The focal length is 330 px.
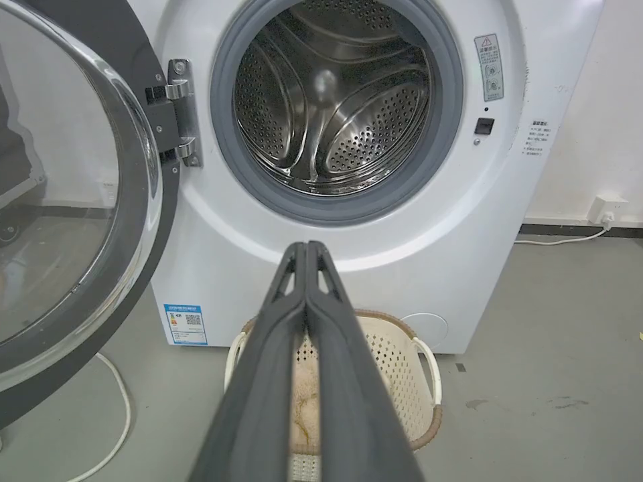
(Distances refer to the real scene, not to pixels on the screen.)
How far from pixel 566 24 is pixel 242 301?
1.988 feet

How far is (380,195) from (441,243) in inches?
4.92

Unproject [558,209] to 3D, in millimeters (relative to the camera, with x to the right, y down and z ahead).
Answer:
(815, -107, 1121)

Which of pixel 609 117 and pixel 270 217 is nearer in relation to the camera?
pixel 270 217

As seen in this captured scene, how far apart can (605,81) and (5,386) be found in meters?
1.359

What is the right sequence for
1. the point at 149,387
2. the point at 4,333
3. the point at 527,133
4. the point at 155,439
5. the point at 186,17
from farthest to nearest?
the point at 149,387, the point at 155,439, the point at 527,133, the point at 186,17, the point at 4,333

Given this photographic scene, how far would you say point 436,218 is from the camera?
0.520m

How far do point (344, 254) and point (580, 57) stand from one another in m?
0.408

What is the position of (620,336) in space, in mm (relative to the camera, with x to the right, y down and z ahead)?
(724, 232, 779)

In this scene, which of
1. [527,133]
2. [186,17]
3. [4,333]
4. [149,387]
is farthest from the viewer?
[149,387]

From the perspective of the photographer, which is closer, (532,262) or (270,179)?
(270,179)

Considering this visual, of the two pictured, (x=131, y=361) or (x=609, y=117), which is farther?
(x=609, y=117)

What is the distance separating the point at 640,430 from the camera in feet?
1.920

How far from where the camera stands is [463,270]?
55.5 centimetres

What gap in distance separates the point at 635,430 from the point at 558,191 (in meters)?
0.746

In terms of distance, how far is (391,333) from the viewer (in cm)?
59.1

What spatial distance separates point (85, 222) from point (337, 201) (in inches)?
13.43

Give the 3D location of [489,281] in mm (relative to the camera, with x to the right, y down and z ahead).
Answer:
(291, 71, 570)

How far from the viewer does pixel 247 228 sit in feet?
1.737

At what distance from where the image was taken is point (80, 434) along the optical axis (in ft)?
1.741

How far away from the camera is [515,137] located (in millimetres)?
436

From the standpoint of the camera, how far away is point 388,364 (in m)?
0.616

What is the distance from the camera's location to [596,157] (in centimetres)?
102.2
